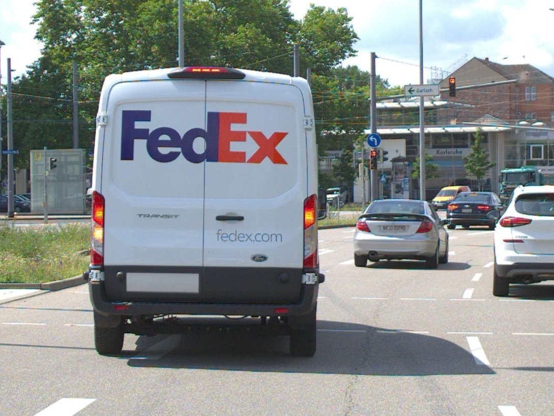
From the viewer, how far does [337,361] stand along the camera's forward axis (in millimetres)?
15518

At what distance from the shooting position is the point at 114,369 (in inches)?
574

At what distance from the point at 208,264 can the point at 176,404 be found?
2254 millimetres

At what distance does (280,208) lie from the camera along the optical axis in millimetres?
14397

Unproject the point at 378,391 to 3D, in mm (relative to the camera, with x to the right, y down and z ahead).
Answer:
(773, 1392, 13260)

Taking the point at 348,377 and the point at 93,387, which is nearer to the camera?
the point at 93,387

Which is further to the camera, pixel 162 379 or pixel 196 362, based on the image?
pixel 196 362

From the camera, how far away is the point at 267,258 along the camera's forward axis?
14.3 m

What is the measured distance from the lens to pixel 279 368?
14856mm

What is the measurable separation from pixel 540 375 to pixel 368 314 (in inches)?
277

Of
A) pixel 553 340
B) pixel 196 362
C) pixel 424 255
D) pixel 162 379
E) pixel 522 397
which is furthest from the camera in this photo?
pixel 424 255

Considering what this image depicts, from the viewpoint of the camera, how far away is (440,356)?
53.1ft

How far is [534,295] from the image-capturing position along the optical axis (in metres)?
26.0

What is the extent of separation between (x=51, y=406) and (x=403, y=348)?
5466mm

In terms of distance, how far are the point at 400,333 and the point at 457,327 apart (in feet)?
3.55

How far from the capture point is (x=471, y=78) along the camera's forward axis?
7314 centimetres

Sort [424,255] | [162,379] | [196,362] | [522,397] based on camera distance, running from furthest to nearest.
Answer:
[424,255] > [196,362] > [162,379] > [522,397]

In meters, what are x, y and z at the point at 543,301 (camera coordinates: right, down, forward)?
(3.80, 1.32, 24.78)

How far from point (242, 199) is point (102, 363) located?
2010mm

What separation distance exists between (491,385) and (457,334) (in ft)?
16.6

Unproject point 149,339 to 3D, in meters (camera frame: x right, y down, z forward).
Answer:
(-1.13, 1.16, 15.37)

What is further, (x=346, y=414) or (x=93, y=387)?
(x=93, y=387)

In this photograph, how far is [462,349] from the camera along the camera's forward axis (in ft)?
55.2
